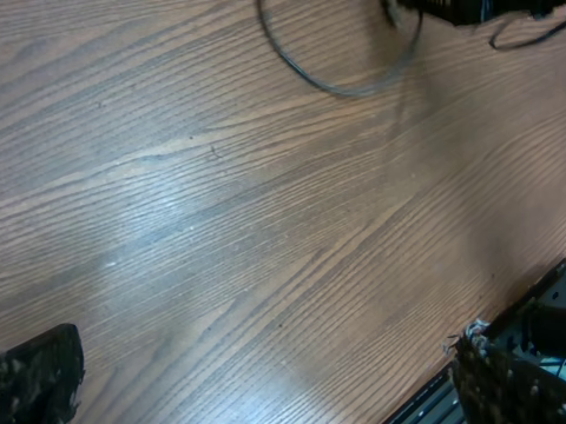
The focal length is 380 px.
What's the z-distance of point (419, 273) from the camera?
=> Approx. 47.0 cm
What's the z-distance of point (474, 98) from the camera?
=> Approx. 55.2 cm
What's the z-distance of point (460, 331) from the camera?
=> Approx. 48.8 cm
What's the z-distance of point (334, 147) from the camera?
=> Approx. 44.0 cm
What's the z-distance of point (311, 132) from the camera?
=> Approx. 42.9 cm
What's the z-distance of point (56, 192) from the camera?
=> Approx. 31.5 cm
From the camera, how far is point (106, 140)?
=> Approx. 33.7 cm
